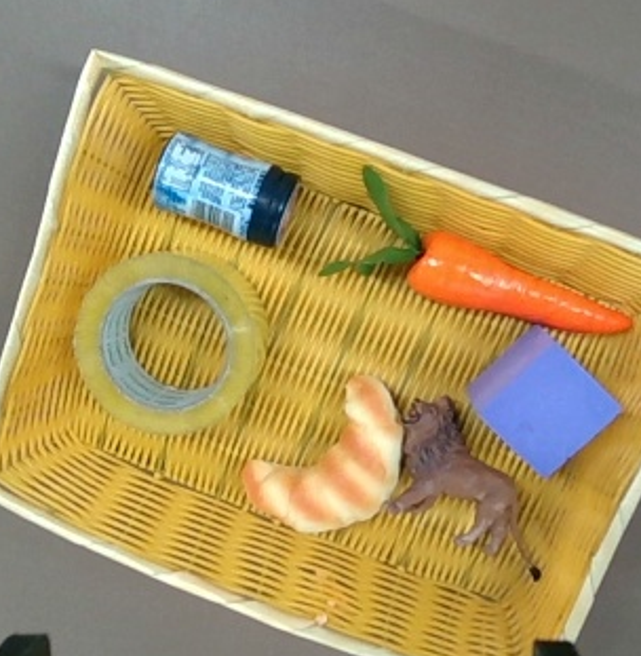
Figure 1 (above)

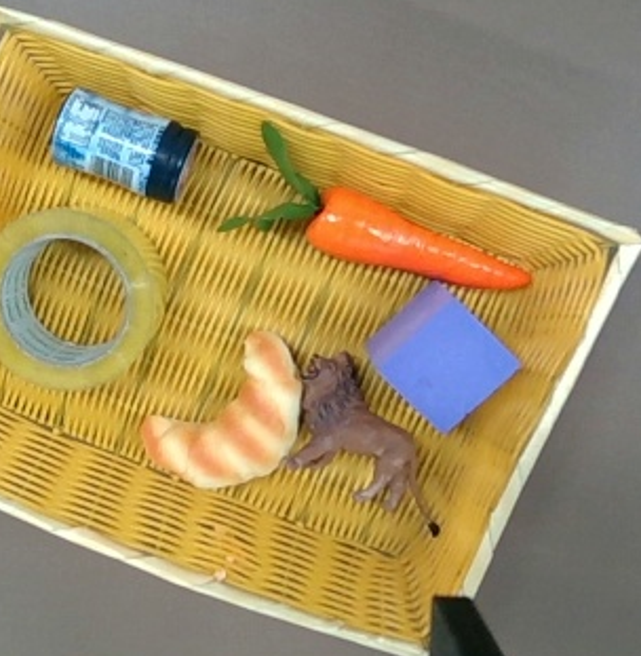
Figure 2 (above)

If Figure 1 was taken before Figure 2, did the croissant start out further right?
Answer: yes
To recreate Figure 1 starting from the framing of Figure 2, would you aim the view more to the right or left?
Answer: left
